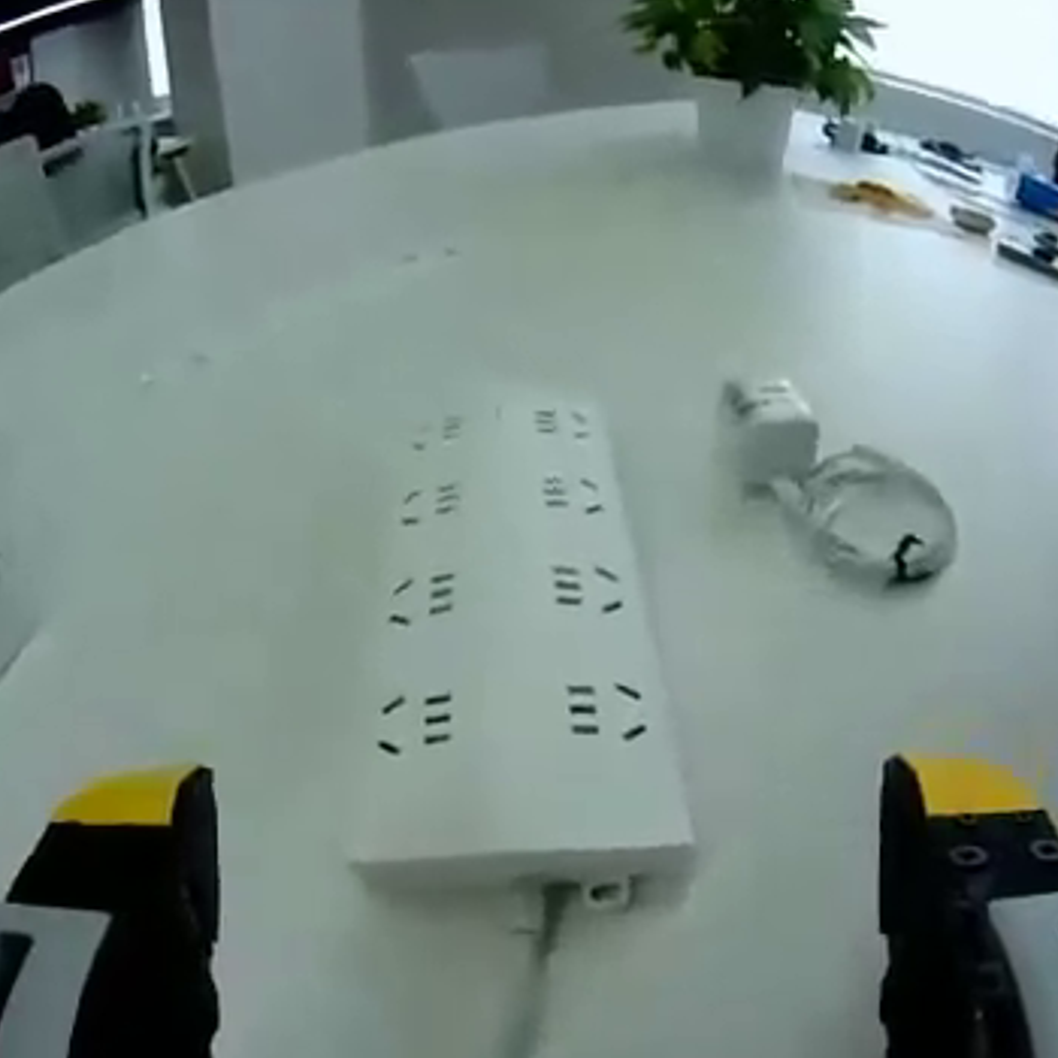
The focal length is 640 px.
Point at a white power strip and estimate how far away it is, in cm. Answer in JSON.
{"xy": [521, 763], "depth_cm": 15.0}
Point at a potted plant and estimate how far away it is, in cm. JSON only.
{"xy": [763, 34], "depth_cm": 65.0}
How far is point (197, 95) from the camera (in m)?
2.10
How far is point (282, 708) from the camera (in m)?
0.20
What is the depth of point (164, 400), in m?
0.36
